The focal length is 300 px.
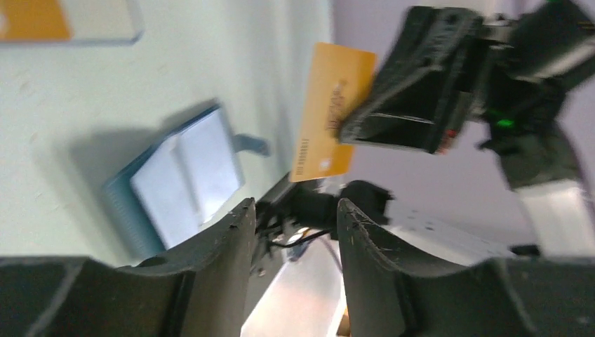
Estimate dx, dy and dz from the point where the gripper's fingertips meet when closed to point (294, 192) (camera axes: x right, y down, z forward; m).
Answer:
(-0.007, 0.019, 0.336)

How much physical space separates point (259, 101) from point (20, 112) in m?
0.252

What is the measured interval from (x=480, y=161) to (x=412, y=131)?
20.47 inches

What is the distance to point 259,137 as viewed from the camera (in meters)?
0.398

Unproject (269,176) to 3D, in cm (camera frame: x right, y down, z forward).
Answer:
(-4.3, 1.1, 43.5)

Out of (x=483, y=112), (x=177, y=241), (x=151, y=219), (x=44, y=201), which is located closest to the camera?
(x=44, y=201)

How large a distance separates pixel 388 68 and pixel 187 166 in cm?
19.4

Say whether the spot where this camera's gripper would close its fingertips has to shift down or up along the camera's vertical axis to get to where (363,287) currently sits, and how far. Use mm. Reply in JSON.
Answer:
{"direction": "down", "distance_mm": 18}

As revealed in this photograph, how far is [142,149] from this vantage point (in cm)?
23.9

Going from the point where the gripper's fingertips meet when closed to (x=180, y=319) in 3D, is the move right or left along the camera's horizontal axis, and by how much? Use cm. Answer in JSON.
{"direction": "left", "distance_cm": 2.2}

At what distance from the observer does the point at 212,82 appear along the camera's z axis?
0.306m

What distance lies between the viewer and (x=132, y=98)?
0.227 m

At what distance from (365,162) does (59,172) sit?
666 millimetres

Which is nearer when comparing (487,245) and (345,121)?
(345,121)

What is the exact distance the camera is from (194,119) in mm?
286

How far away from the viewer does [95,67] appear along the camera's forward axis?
0.199 meters

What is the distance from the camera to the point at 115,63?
212 millimetres

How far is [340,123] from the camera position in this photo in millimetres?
201

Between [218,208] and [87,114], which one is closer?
[87,114]

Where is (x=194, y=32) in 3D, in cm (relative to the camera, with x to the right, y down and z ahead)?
(-9.7, -12.5, 27.6)

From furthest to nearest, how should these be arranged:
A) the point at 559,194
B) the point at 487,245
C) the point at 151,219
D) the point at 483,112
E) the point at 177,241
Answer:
the point at 487,245, the point at 559,194, the point at 483,112, the point at 177,241, the point at 151,219

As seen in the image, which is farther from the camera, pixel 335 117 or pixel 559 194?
pixel 559 194

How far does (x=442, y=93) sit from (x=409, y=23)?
58mm

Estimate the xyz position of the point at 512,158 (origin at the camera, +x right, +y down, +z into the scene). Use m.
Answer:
(0.202, -0.010, 0.284)

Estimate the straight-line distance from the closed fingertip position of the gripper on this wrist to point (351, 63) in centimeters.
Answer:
9.8

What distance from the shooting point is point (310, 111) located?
18.2 cm
